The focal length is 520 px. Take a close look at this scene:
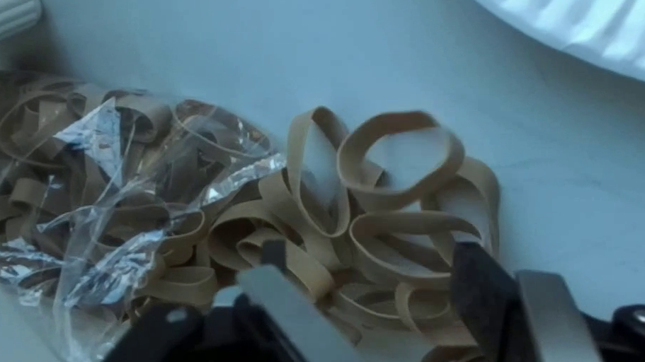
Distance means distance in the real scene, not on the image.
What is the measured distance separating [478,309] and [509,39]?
8.3 centimetres

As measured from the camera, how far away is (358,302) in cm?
23.3

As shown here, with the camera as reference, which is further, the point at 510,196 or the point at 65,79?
the point at 65,79

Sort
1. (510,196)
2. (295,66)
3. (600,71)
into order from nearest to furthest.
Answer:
1. (600,71)
2. (510,196)
3. (295,66)

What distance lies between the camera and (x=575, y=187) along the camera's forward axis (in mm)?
182

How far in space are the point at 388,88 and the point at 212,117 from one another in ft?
0.288

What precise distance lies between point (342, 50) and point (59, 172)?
142 mm

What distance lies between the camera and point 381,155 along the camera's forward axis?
21.5cm

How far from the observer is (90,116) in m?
0.232

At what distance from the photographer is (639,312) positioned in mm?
127

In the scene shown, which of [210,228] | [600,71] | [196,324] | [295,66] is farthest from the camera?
[210,228]

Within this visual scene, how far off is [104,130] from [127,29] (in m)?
0.061

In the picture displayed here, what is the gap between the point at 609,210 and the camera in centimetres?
18.0

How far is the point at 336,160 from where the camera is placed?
0.712 ft

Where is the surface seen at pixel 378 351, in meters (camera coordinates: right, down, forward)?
(0.028, 0.087, 0.264)

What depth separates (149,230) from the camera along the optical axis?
8.36 inches

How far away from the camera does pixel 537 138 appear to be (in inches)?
7.09

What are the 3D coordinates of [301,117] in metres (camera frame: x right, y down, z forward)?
(-0.009, -0.027, 0.217)

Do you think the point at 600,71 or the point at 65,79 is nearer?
the point at 600,71

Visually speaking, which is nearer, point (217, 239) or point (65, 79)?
point (217, 239)

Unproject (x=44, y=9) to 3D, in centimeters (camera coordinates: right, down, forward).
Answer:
(-15.9, -9.8, 28.8)

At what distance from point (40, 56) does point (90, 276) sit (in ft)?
0.582

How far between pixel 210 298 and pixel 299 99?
11.3 centimetres
